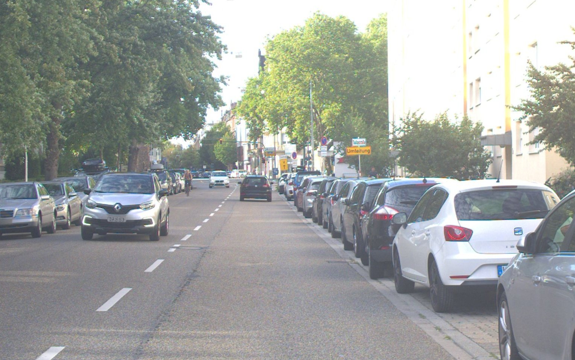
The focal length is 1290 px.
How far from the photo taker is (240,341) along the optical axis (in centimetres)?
1184

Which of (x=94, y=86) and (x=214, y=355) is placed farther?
(x=94, y=86)

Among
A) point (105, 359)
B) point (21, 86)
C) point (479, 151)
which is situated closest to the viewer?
point (105, 359)

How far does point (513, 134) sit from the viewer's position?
53949 mm

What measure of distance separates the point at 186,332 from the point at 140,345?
103cm

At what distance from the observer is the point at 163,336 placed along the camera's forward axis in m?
12.0

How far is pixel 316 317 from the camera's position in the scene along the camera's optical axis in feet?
45.5

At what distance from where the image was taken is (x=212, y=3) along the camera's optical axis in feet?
231

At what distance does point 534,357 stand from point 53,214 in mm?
23635

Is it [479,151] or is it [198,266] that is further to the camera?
[479,151]

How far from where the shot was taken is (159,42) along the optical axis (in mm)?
70205

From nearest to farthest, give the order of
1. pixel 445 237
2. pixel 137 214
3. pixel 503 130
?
pixel 445 237 → pixel 137 214 → pixel 503 130

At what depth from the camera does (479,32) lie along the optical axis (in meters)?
71.0

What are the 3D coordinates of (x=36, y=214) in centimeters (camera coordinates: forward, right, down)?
(3154, -613, 84)

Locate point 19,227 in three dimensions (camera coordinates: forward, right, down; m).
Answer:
(31.56, -6.56, 1.14)

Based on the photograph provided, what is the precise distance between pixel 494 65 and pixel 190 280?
158 ft

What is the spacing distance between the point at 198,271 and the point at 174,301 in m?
4.73

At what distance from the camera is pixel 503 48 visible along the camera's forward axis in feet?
199

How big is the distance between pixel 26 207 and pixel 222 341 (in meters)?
20.6

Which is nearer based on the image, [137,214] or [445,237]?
[445,237]

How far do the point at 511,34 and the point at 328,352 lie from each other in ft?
157

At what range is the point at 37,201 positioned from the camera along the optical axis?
1249 inches

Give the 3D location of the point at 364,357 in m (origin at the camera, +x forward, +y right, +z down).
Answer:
(10.79, 0.64, 1.48)
